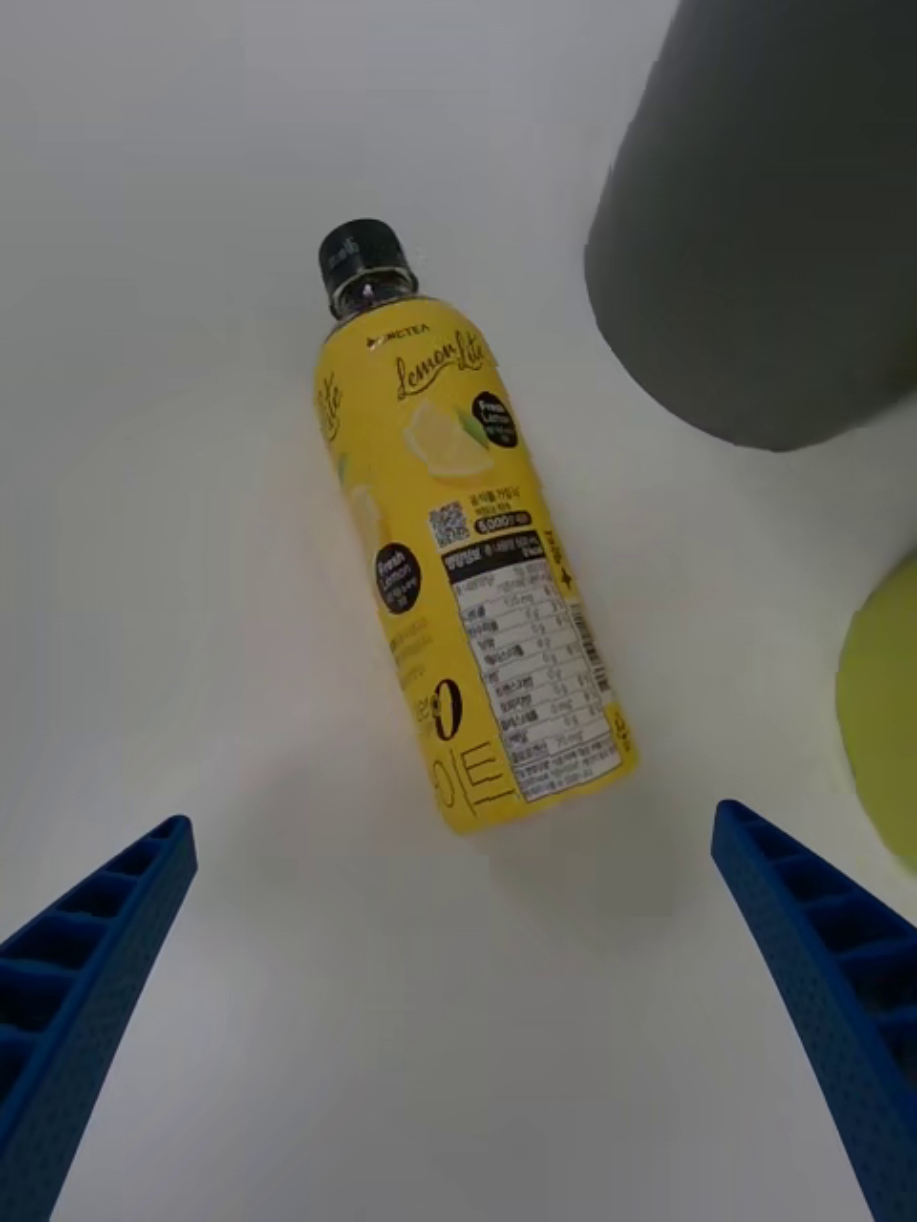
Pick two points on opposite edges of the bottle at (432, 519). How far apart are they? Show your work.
True size: about 5.7 cm
Edge pixels: (363, 543), (537, 485)
Size in pixels = sqrt((537 - 363)^2 + (543 - 485)^2) = 183 px
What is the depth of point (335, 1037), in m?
0.232
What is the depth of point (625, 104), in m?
0.360
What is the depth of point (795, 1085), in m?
0.260
